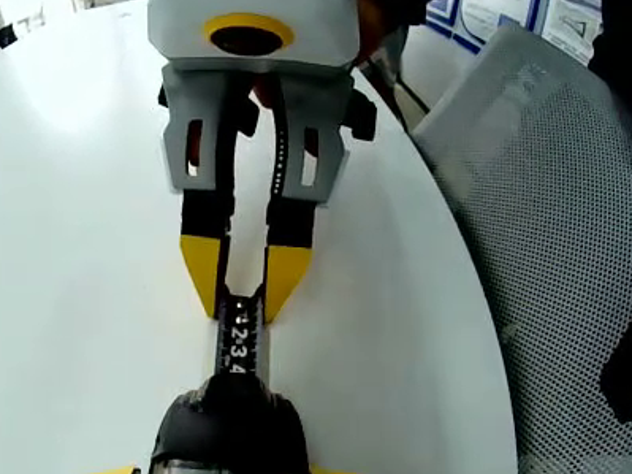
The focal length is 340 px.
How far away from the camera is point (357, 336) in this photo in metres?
0.188

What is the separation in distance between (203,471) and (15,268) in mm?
221

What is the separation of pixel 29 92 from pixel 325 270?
58.5 centimetres

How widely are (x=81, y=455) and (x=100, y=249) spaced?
136mm

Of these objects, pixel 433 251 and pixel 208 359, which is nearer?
pixel 208 359

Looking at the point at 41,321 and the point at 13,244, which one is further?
the point at 13,244

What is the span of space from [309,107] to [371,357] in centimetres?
13.4

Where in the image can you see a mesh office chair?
(572, 303)

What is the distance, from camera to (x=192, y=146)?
152 mm

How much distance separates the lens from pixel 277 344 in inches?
6.88

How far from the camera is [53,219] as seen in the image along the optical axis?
205mm

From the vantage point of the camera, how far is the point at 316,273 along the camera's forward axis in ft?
0.697

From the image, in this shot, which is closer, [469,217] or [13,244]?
[13,244]

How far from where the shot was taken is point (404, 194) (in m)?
0.291

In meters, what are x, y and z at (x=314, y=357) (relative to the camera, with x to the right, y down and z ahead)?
(0.000, 0.064, 0.174)

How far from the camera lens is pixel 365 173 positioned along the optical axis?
299 millimetres

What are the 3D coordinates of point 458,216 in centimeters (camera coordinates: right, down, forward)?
(14.6, -2.6, 32.2)

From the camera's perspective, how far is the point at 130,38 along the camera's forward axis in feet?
1.925
